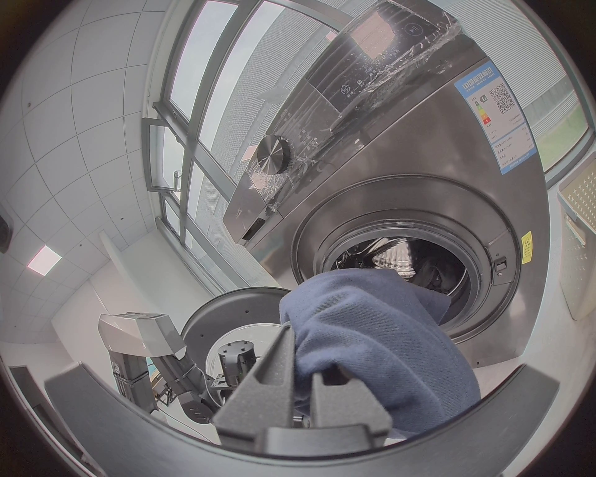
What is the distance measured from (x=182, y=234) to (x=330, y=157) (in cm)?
374.9

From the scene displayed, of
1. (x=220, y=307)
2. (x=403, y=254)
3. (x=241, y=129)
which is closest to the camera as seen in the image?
(x=220, y=307)

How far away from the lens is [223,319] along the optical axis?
12.75 inches

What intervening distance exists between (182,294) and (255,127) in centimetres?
359.1

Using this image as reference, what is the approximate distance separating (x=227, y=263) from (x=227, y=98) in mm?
2298

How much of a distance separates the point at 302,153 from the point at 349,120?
7.4cm

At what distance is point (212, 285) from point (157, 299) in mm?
1281

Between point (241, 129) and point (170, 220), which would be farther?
point (170, 220)

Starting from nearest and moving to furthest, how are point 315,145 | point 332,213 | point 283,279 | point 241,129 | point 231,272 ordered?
point 315,145, point 332,213, point 283,279, point 241,129, point 231,272

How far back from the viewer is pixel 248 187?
297mm

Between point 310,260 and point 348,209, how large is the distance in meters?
0.150

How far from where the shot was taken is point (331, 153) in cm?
18.5

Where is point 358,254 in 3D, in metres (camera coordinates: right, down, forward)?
(0.245, 0.068, 0.634)

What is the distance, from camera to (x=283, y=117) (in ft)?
0.625

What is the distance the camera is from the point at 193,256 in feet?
11.045

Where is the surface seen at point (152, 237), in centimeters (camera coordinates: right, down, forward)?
(-353.6, -2.6, 307.1)

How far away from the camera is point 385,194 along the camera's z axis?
0.621 ft

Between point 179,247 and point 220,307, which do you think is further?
point 179,247

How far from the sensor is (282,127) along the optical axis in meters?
0.198

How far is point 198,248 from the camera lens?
9.718 ft

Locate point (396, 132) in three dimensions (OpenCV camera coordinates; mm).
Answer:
(105, -113, 137)

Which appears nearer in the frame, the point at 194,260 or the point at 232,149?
the point at 232,149

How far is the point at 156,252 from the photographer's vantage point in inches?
118.00
